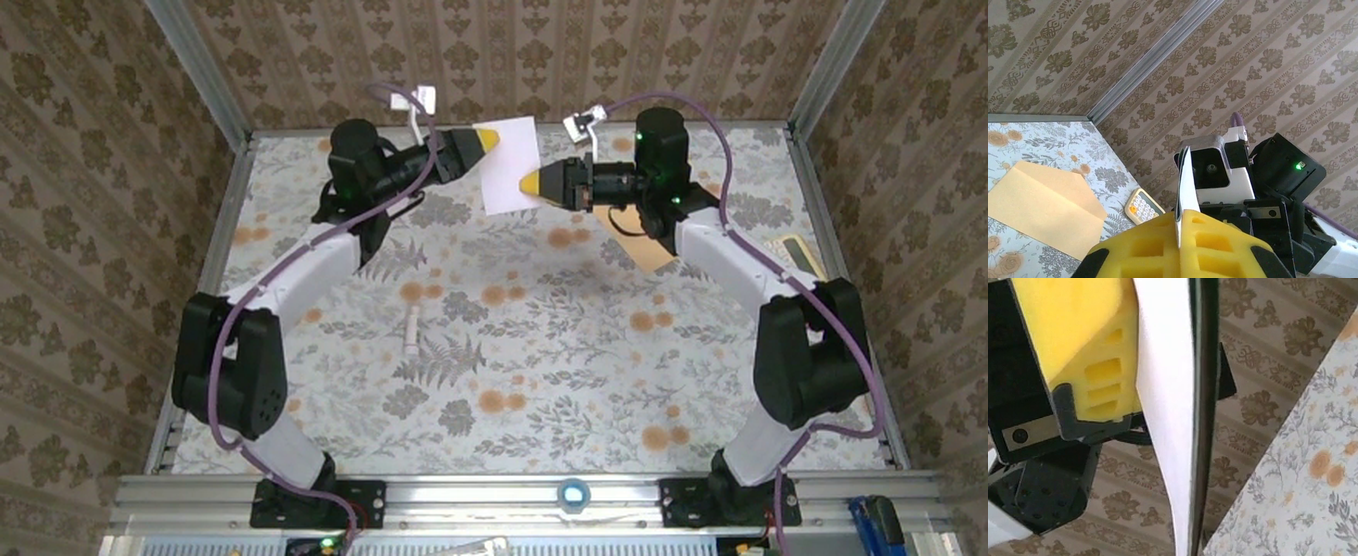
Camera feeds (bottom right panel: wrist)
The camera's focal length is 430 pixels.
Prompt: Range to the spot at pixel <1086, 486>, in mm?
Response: 274

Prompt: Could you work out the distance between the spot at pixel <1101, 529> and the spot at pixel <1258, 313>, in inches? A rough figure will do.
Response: 19

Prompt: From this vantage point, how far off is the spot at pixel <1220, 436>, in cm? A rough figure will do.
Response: 77

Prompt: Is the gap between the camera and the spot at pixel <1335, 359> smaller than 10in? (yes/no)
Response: No

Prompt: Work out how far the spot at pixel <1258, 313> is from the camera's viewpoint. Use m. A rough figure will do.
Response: 0.70

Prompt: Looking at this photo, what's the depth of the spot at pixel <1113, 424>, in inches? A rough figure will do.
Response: 6

